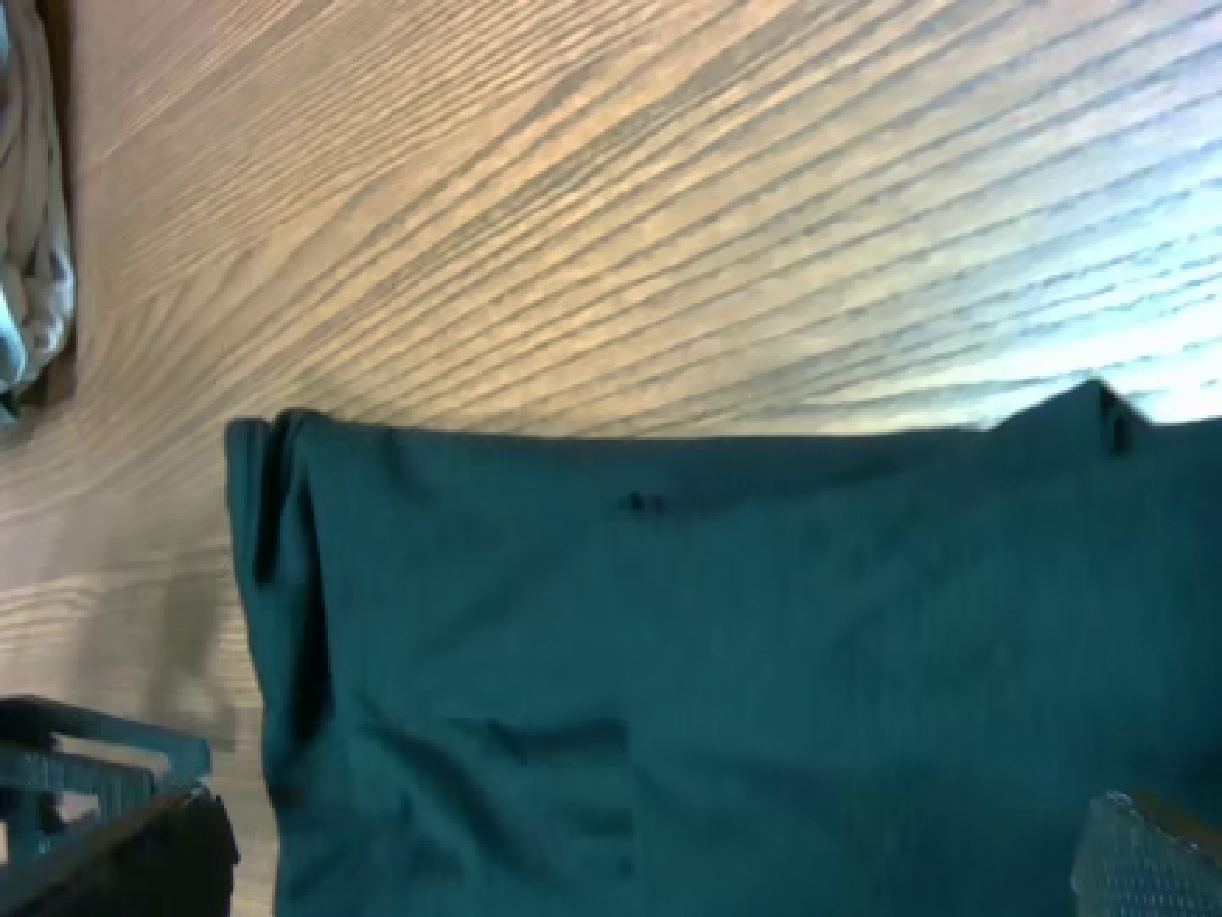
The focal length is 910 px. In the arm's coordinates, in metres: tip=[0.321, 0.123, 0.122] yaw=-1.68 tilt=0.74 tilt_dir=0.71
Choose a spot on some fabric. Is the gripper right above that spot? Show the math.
Fabric: at (713, 696)
Where the gripper would land: (960, 693)
Error right in the picture ≈ -0.064 m
Error up in the picture ≈ -0.007 m
Picture right, in the arm's axes = (cos(yaw), sin(yaw)) = (cos(-1.68), sin(-1.68)) = (-0.109, -0.994)
Picture up, in the arm's axes = (-sin(yaw), cos(yaw)) = (0.994, -0.109)
Move = error right * picture right + error up * picture up = -0.064 * (-0.109, -0.994) + (-0.007) * (0.994, -0.109) = (0.000, 0.064) m
New position = tip + move = (0.321, 0.123) + (0.000, 0.064) = (0.321, 0.187) m
Distance to move = sqrt(0.000^2 + 0.064^2) = 0.064 m
Lined up (within 0.02 m)? 0.064 >= 0.02, so no
